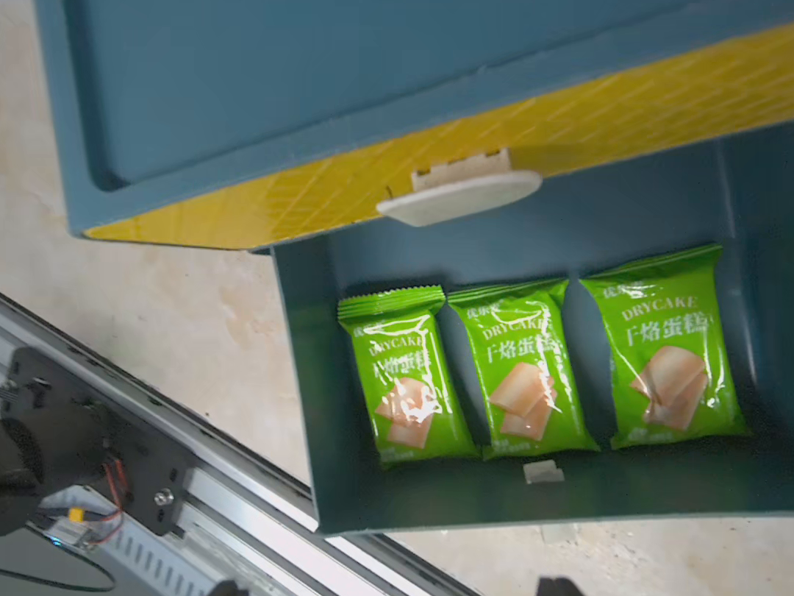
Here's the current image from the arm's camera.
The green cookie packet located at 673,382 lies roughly 0.166 m from the fingertips.
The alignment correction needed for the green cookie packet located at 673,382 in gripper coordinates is 0.113 m to the right and 0.037 m down.
